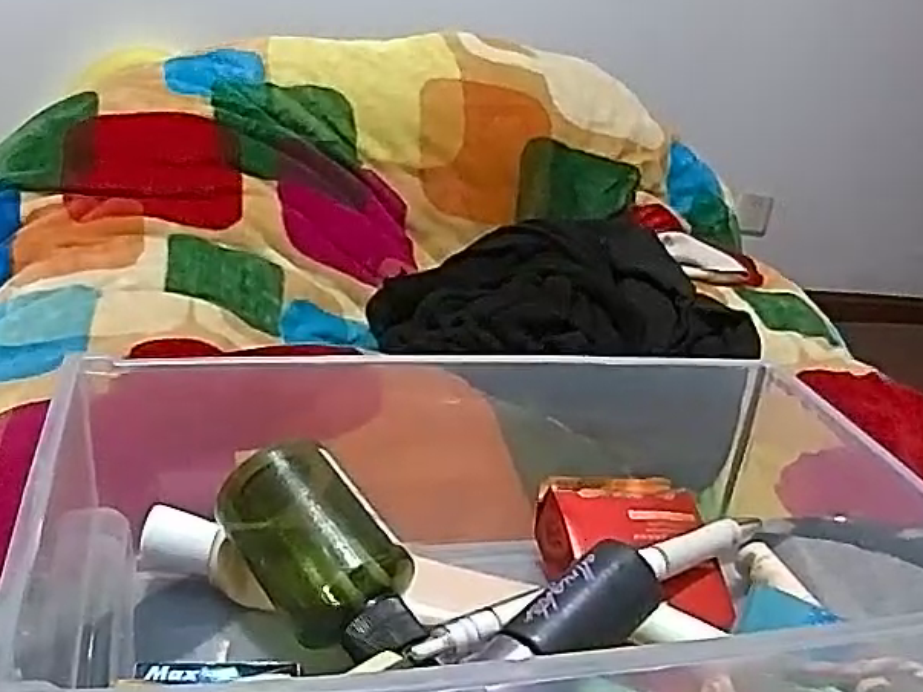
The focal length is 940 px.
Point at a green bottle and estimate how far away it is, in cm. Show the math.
Location: (332, 570)
Edges: (269, 597), (376, 515)
Apparent size = √((376 − 269)² + (597 − 515)²) = 135 px
Real size ≈ 3.9 cm
Distance from the camera = focal length × real size / apparent size = 940 × 3.9 / 135 = 27.2 cm
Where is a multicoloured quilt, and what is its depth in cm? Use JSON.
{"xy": [239, 196], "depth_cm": 77.7}
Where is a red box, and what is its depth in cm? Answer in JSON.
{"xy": [579, 515], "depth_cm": 31.6}
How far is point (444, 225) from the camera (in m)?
0.89
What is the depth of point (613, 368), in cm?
32.5
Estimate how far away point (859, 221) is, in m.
2.07
